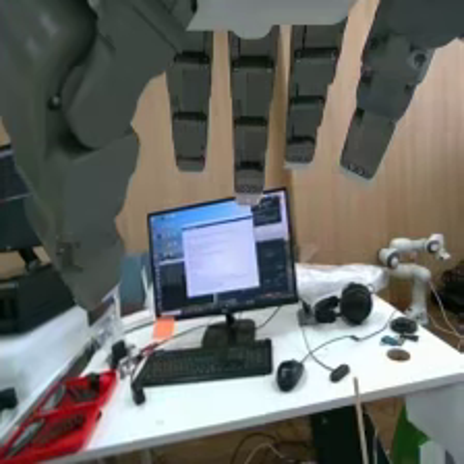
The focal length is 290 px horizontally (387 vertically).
Comparing the monitor screen at (x=220, y=259) and the white desk at (x=191, y=415), the more distant object is the monitor screen.
In real life, the monitor screen at (x=220, y=259) is about fifty-three centimetres long.
